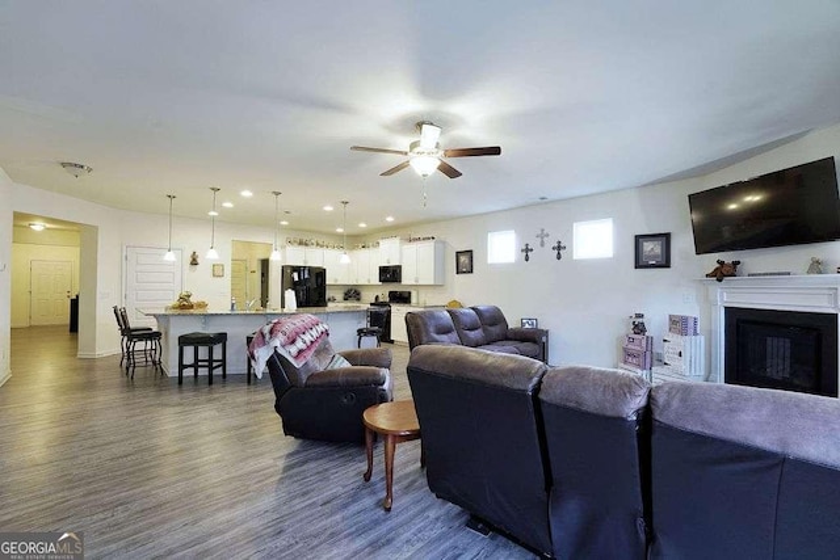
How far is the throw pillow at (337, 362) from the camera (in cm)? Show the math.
Opposite edges: (325, 368), (352, 365)
Physical size: about 24.8 cm
Size in the image = sqrt((352 - 325)^2 + (368 - 365)^2) = 27 px
Focal length: about 380 px
Distance = focal length * physical size / size in the image = 380 * 24.8 / 27 = 349.0 cm
